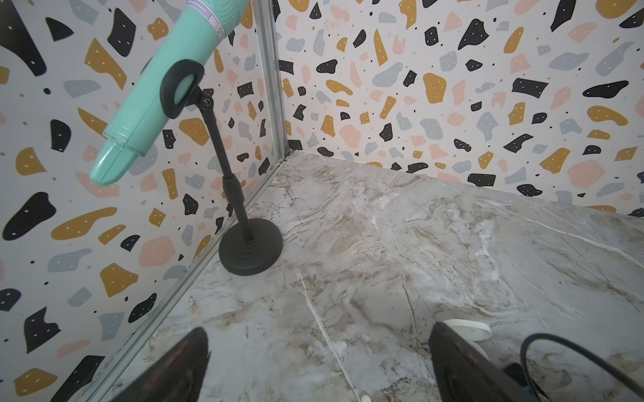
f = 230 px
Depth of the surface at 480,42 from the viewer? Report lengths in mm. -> 391 millimetres from the camera.
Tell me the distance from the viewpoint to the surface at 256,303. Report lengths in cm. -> 35.0 centimetres from the camera.
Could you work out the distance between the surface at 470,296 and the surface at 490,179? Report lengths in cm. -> approx 31.8 centimetres
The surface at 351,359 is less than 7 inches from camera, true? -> no
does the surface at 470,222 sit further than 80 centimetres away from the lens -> no
